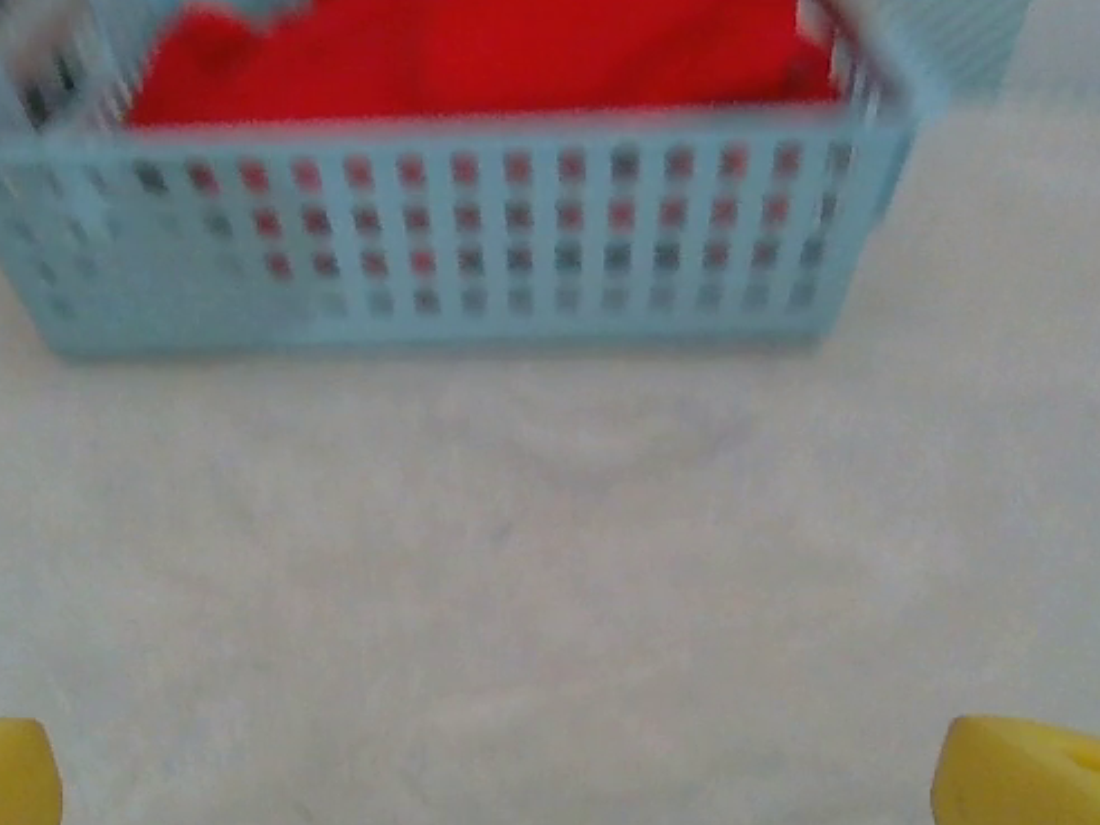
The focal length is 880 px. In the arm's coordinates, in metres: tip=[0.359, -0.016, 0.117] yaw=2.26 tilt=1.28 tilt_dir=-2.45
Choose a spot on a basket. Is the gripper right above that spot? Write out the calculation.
Basket: pixel (457, 229)
Going straight down, the gripper lands: below the picture
Error right in the picture ≈ -0.011 m
Error up in the picture ≈ 0.190 m
Picture right, in the arm's axes = (cos(yaw), sin(yaw)) = (cos(2.26), sin(2.26)) = (-0.636, 0.772)
Picture up, in the arm's axes = (-sin(yaw), cos(yaw)) = (-0.772, -0.636)
Move = error right · picture right + error up · picture up = -0.011 · (-0.636, 0.772) + 0.190 · (-0.772, -0.636) = (-0.140, -0.129) m
Goal = tip + move = (0.359, -0.016) + (-0.140, -0.129) = (0.219, -0.145) m
Length of the move = √((-0.140)² + (-0.129)²) = 0.190 m
Lined up (within 0.02 m)? 0.190 ≥ 0.02, so no
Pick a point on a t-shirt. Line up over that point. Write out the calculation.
T-shirt: pixel (524, 7)
Going straight down, the gripper lands: below the picture
Error right in the picture ≈ 0.011 m
Error up in the picture ≈ 0.251 m
Picture right, in the arm's axes = (cos(yaw), sin(yaw)) = (cos(2.26), sin(2.26)) = (-0.636, 0.772)
Picture up, in the arm's axes = (-sin(yaw), cos(yaw)) = (-0.772, -0.636)
Move = error right · picture right + error up · picture up = 0.011 · (-0.636, 0.772) + 0.251 · (-0.772, -0.636) = (-0.201, -0.151) m
Goal = tip + move = (0.359, -0.016) + (-0.201, -0.151) = (0.158, -0.167) m
Length of the move = √((-0.201)² + (-0.151)²) = 0.251 m
Lined up already (within 0.02 m)? 0.251 ≥ 0.02, so no
